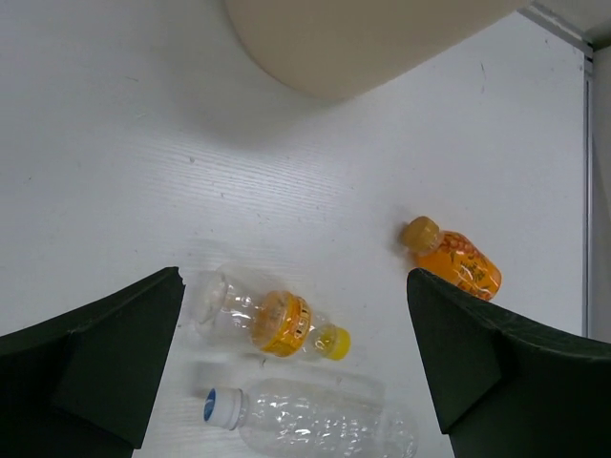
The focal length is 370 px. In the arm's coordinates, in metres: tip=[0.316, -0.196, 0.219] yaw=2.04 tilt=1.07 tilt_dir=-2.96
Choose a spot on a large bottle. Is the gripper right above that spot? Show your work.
Large bottle: at (246, 312)
Where the gripper would land: (195, 274)
Offset right in the picture ≈ 0.048 m
Offset up in the picture ≈ -0.034 m
Picture right, in the arm's axes = (cos(yaw), sin(yaw)) = (cos(2.04), sin(2.04)) = (-0.452, 0.892)
Picture up, in the arm's axes = (-sin(yaw), cos(yaw)) = (-0.892, -0.452)
Move = offset right · picture right + offset up · picture up = 0.048 · (-0.452, 0.892) + (-0.034) · (-0.892, -0.452) = (0.009, 0.058) m
New position = tip + move = (0.316, -0.196) + (0.009, 0.058) = (0.325, -0.138) m
Distance to move = √(0.009² + 0.058²) = 0.059 m
Lined up (within 0.02 m)? 0.059 ≥ 0.02, so no
